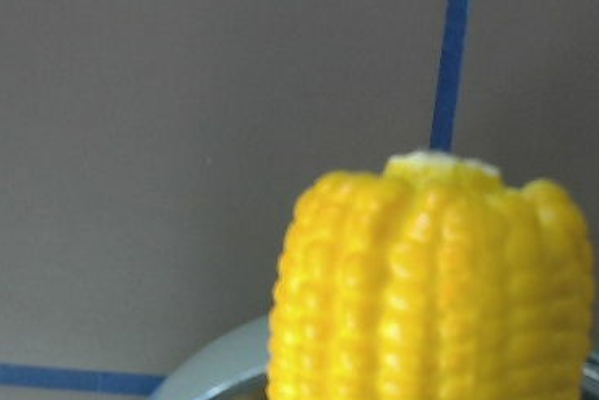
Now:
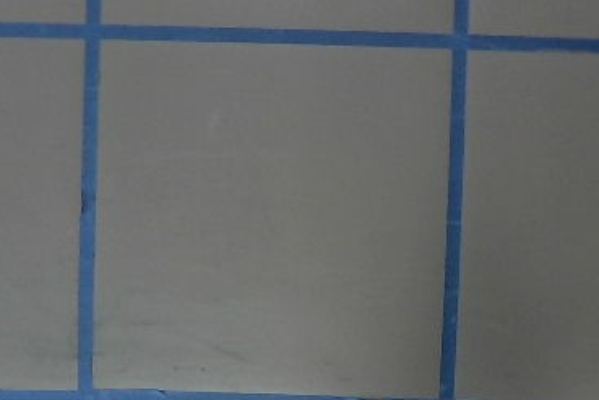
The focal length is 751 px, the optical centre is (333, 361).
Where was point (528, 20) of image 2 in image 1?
out of view
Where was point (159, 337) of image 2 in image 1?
out of view
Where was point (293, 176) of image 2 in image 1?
out of view
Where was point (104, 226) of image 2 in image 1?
out of view
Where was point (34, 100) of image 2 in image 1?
out of view
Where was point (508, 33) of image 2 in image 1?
out of view
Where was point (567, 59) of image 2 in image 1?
out of view
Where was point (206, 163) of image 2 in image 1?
out of view
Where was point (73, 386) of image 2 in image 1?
out of view
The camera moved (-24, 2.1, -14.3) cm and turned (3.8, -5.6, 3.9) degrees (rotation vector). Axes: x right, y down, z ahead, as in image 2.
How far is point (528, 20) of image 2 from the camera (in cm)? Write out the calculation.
Match in image 1: out of view, so can't triangulate
Depth by eye ~ 48.5 cm
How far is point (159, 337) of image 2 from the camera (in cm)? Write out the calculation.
Match in image 1: out of view, so can't triangulate
Depth by eye ~ 49.8 cm
